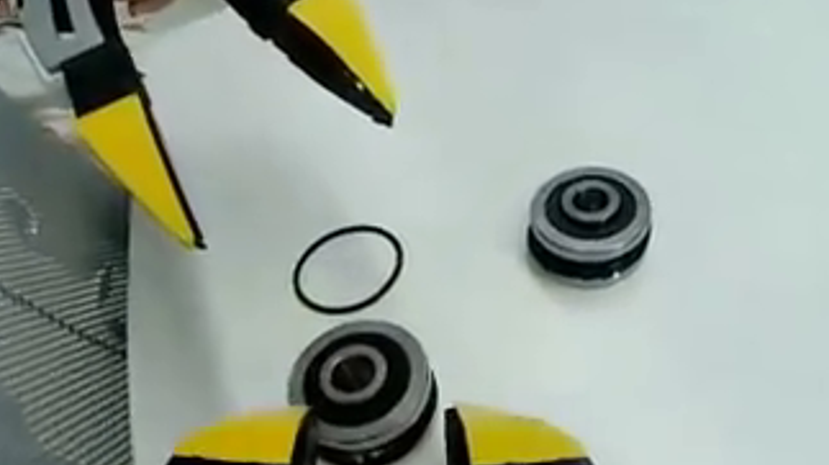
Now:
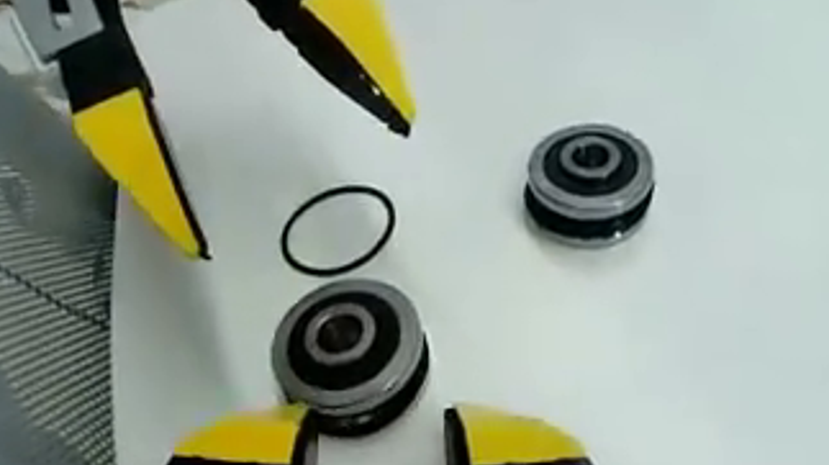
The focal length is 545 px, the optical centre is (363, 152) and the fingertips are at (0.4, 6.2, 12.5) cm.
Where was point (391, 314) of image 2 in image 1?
[401, 355]
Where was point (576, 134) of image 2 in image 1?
[576, 178]
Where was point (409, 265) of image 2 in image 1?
[416, 303]
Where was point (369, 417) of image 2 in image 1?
[380, 452]
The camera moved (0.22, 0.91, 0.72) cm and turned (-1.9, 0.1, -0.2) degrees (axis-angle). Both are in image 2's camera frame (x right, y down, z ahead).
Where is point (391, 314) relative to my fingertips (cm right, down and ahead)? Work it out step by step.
Match in image 1: (401, 355)
Lens distortion: too large to triangulate
Depth ≈ 13.9 cm
Right of the camera ≈ 0.7 cm
Down from the camera ≈ 4.3 cm
From the fingertips = (right, down, depth) − fingertips = (0.7, 4.3, 13.9) − (0.4, 6.2, 12.5) = (0.3, -1.9, 1.4) cm
If I closed now, would that point be between the fingertips? no
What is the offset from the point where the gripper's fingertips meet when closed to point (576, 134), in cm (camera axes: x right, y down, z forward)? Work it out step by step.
Match in image 1: (576, 178)
Lens distortion: small
With the camera's turn undone = (576, 178) rotated by (1.9, -0.1, 0.2) degrees = (575, 161)
Disparity in y = 161 − 134 = 27 px
Pixels from centre = 161 − 152 = 9 px
Depth = (focal length × move down − pixels from centre × move ahead) / disparity = (545 × 0.91 − 9 × 0.72) / 27 = (495.95 − 6.48) / 27 = 489.47 / 27 = 18.1 cm
Right of the camera ≈ 7.5 cm
Down from the camera ≈ -0.6 cm
From the fingertips = (right, down, depth) − fingertips = (7.5, -0.6, 18.1) − (0.4, 6.2, 12.5) = (7.1, -6.8, 5.6) cm
If I closed now, would that point be between the fingertips? no
